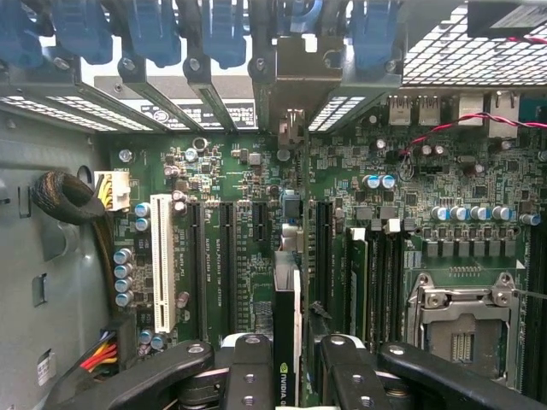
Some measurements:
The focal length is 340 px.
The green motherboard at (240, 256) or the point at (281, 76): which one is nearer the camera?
the point at (281, 76)
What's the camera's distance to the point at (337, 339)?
~11.0 centimetres
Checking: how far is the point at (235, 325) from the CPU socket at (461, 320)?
~15.1 centimetres
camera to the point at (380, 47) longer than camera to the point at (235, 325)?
no
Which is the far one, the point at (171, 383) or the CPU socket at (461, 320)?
the CPU socket at (461, 320)
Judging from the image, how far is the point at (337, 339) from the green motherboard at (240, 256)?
~11.7 centimetres
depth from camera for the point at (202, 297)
~21.8 centimetres
